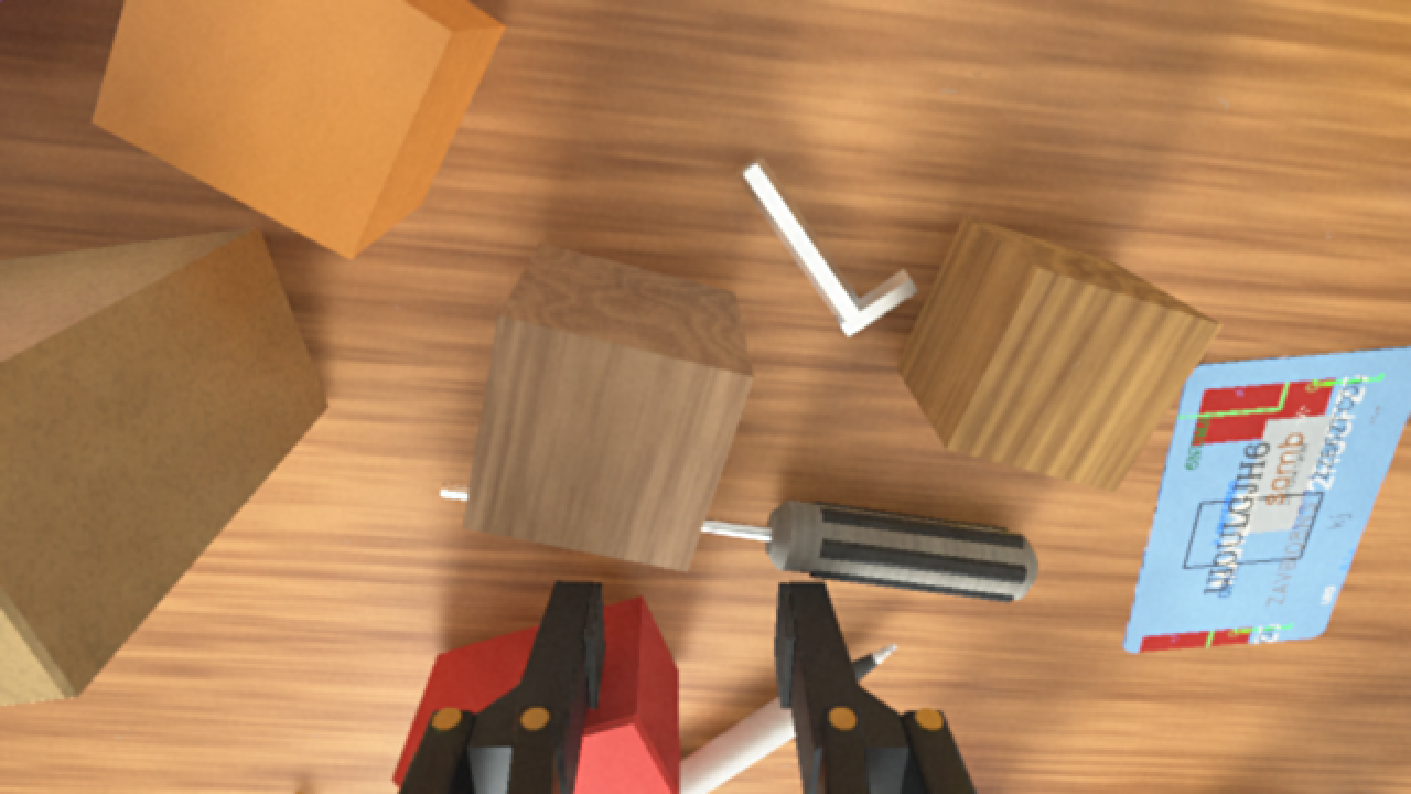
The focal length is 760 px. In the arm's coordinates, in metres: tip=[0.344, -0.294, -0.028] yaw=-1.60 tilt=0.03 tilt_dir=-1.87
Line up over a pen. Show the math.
Pen: at (750, 739)
Spot straight below the gripper: (688, 565)
Offset right in the picture ≈ 0.017 m
Offset up in the picture ≈ -0.053 m
Picture right, in the arm's axes = (cos(yaw), sin(yaw)) = (cos(-1.60), sin(-1.60)) = (-0.029, -1.000)
Picture up, in the arm's axes = (-sin(yaw), cos(yaw)) = (1.000, -0.029)
Move = offset right × picture right + offset up × picture up = 0.017 × (-0.029, -1.000) + (-0.053) × (1.000, -0.029) = (-0.053, -0.015) m
New position = tip + move = (0.344, -0.294) + (-0.053, -0.015) = (0.291, -0.309) m
Length of the move = √((-0.053)² + (-0.015)²) = 0.055 m
Lined up to begin with (within 0.02 m)? 0.055 ≥ 0.02, so no
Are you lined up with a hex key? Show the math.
Hex key: at (816, 254)
Spot straight below the gripper: (688, 565)
Offset right in the picture ≈ 0.024 m
Offset up in the picture ≈ 0.080 m
Picture right, in the arm's axes = (cos(yaw), sin(yaw)) = (cos(-1.60), sin(-1.60)) = (-0.029, -1.000)
Picture up, in the arm's axes = (-sin(yaw), cos(yaw)) = (1.000, -0.029)
Move = offset right × picture right + offset up × picture up = 0.024 × (-0.029, -1.000) + 0.080 × (1.000, -0.029) = (0.079, -0.026) m
New position = tip + move = (0.344, -0.294) + (0.079, -0.026) = (0.423, -0.320) m
Length of the move = √(0.079² + (-0.026)²) = 0.083 m
Lined up (within 0.02 m)? 0.083 ≥ 0.02, so no
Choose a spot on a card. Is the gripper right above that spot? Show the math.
Card: at (1266, 497)
Spot straight below the gripper: (688, 565)
Offset right in the picture ≈ 0.139 m
Offset up in the picture ≈ 0.020 m
Picture right, in the arm's axes = (cos(yaw), sin(yaw)) = (cos(-1.60), sin(-1.60)) = (-0.029, -1.000)
Picture up, in the arm's axes = (-sin(yaw), cos(yaw)) = (1.000, -0.029)
Move = offset right × picture right + offset up × picture up = 0.139 × (-0.029, -1.000) + 0.020 × (1.000, -0.029) = (0.016, -0.140) m
New position = tip + move = (0.344, -0.294) + (0.016, -0.140) = (0.360, -0.434) m
Length of the move = √(0.016² + (-0.140)²) = 0.141 m
Lined up (within 0.02 m)? 0.141 ≥ 0.02, so no
